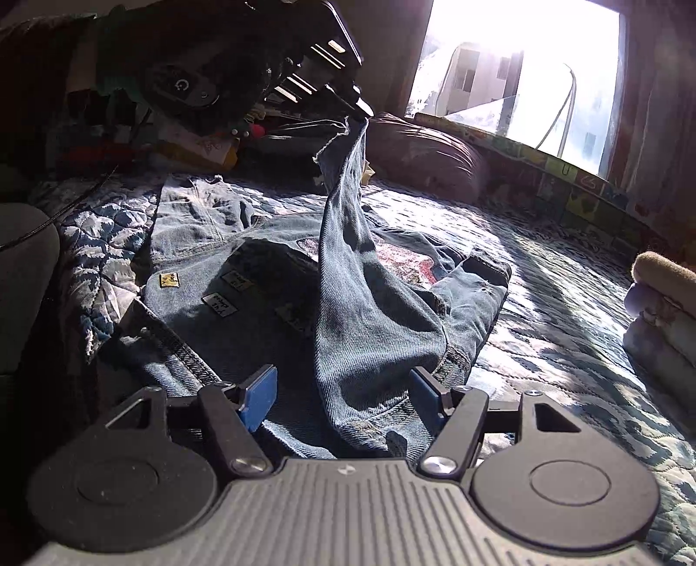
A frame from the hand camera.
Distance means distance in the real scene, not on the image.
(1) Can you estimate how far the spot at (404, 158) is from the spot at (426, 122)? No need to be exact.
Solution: 0.7m
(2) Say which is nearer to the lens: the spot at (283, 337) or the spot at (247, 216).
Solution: The spot at (283, 337)
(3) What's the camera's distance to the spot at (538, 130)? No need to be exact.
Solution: 1.4m
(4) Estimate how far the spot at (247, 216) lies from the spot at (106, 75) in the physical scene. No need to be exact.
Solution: 0.3m
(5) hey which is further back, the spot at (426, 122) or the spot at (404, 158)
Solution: The spot at (426, 122)
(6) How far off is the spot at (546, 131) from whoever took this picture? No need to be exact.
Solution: 1.3m
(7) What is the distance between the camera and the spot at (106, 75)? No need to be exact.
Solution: 0.1m
